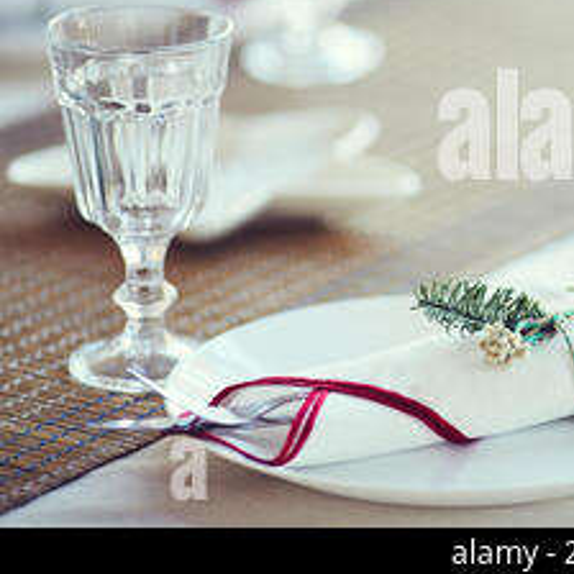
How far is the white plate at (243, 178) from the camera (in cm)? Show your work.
Edge pixels: (7, 180), (378, 118)
Real size ~ 16.0 cm
Apparent size = sqrt((378 - 7)**2 + (180 - 118)**2) = 376 px
Focal length ~ 3020 px
Distance from the camera = focal length * real size / apparent size = 3020 * 16.0 / 376 = 128.5 cm
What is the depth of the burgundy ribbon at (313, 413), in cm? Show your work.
Edge pixels: (199, 438), (477, 438)
Real size ~ 9.5 cm
Apparent size = 477 - 199 = 278 px
Distance from the camera = focal length * real size / apparent size = 3020 * 9.5 / 278 = 103.2 cm
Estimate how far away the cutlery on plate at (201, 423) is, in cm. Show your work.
Edge pixels: (90, 428), (290, 419)
Real size ~ 6.8 cm
Apparent size = sqrt((290 - 90)**2 + (428 - 419)**2) = 200 px
Distance from the camera = focal length * real size / apparent size = 3020 * 6.8 / 200 = 102.7 cm
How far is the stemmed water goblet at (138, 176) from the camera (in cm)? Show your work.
Edge pixels: (138, 7), (138, 394)
Real size ~ 14.0 cm
Apparent size = 394 - 7 = 387 px
Distance from the camera = focal length * real size / apparent size = 3020 * 14.0 / 387 = 109.3 cm
